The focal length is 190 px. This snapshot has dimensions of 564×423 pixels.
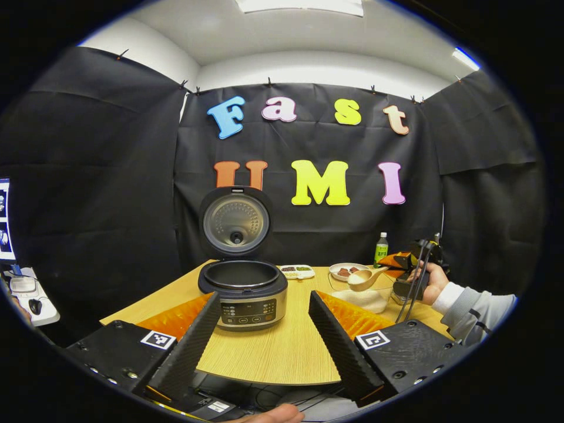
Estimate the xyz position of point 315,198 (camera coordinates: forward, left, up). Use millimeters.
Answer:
(1060, -194, 82)

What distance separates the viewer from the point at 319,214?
105.3 cm

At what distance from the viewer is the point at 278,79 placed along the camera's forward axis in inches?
42.03

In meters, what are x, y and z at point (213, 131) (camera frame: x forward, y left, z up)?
(1.069, 0.442, 0.603)

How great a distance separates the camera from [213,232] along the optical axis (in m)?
0.514

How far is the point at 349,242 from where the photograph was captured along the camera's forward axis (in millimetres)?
1040

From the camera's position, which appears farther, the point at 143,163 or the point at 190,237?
the point at 190,237

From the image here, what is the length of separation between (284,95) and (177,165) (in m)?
0.894

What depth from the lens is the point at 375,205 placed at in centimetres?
103.3

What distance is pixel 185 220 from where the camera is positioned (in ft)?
3.430

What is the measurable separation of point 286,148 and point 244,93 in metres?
0.592

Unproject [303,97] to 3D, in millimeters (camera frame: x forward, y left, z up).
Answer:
(1048, -158, 876)

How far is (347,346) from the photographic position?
0.067 meters

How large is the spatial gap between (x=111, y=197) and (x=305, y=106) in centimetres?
129.4

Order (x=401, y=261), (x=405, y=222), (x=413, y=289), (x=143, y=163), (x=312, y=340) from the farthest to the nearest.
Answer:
1. (x=405, y=222)
2. (x=143, y=163)
3. (x=401, y=261)
4. (x=312, y=340)
5. (x=413, y=289)

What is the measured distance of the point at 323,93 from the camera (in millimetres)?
1041

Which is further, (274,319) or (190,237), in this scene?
(190,237)

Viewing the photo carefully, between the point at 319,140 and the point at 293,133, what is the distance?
0.561ft

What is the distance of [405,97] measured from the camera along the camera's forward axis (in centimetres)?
103.8

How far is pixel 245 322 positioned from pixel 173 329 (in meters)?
0.328

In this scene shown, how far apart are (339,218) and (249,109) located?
977mm

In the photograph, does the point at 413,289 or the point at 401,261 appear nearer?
the point at 413,289

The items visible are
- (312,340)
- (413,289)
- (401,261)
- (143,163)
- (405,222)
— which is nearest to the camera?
(413,289)
